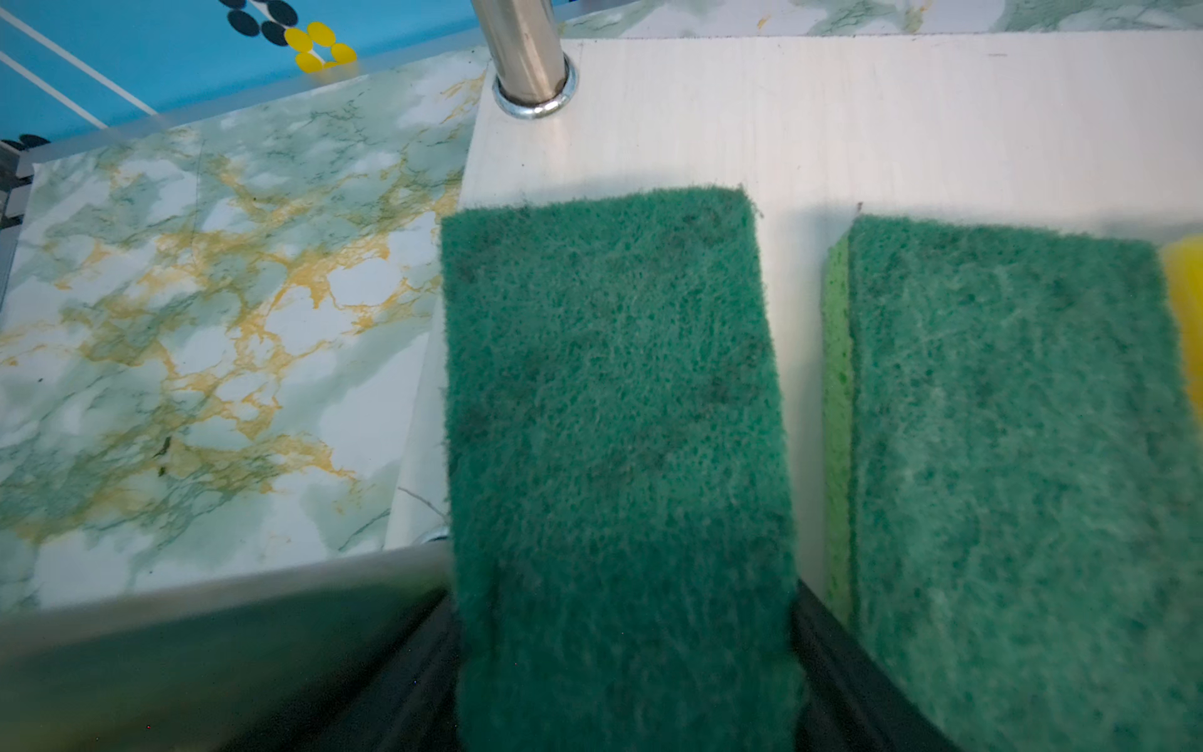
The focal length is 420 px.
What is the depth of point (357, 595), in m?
0.070
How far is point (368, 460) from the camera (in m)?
0.188
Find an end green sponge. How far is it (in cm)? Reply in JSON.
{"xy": [611, 423], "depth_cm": 8.7}
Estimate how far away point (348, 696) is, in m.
0.066
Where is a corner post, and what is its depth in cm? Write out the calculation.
Location: (527, 52)
Edge pixels: (494, 62), (560, 45)
Apparent size = √((560 - 494)² + (62 - 45)²) = 68 px
Actual size ≈ 2.3 cm
Distance = focal length · actual size / apparent size = 420 · 2.3 / 68 = 14.2 cm
